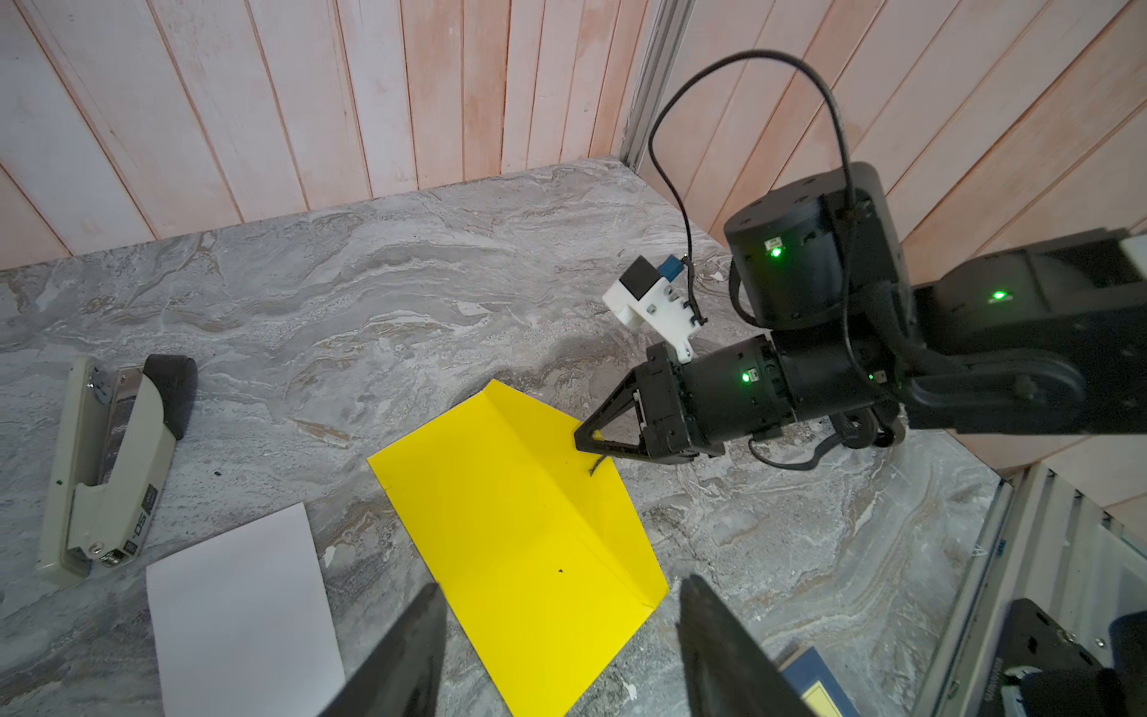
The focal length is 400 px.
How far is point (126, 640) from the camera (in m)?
0.237
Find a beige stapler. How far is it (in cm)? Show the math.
Position in the image: (125, 416)
Endpoints: (100, 561), (134, 366)
Span in pixels = sqrt((134 - 100)**2 + (561 - 366)**2) = 198 px
True span ~ 13.5 cm
Depth = focal length * true span / span in pixels = 400 * 13.5 / 198 = 27.3 cm
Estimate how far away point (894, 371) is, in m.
0.199
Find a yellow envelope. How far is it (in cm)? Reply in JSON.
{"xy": [527, 533], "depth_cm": 31.2}
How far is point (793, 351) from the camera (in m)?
0.231
